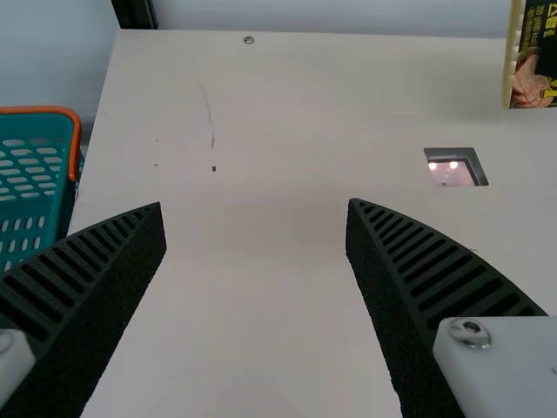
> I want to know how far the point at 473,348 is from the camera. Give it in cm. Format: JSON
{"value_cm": 6}
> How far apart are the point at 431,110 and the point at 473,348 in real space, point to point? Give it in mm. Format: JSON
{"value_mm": 392}
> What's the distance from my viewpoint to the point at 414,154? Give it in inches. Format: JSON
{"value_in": 14}
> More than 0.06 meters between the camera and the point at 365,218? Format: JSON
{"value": true}
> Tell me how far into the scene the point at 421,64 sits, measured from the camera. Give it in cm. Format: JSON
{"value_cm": 44}
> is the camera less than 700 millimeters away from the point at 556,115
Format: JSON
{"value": true}
